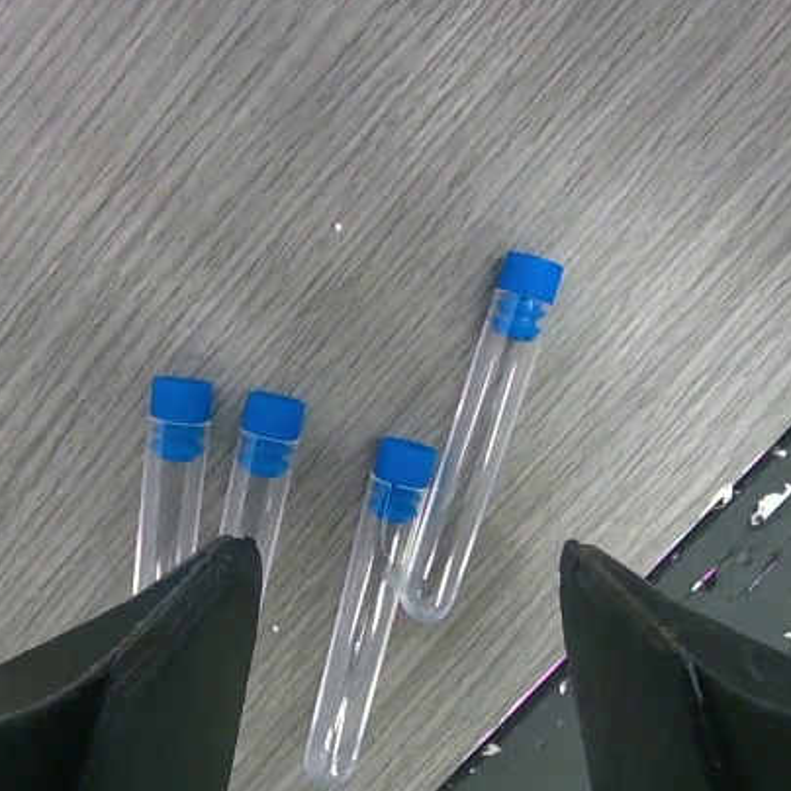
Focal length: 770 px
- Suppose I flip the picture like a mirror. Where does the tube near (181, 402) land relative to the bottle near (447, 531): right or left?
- Right
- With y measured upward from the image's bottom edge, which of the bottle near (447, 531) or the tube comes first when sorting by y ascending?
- The bottle
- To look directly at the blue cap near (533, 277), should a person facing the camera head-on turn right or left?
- Left
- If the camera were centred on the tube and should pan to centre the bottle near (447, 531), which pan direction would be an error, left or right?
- Left
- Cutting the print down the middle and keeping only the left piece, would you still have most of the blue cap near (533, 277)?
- No
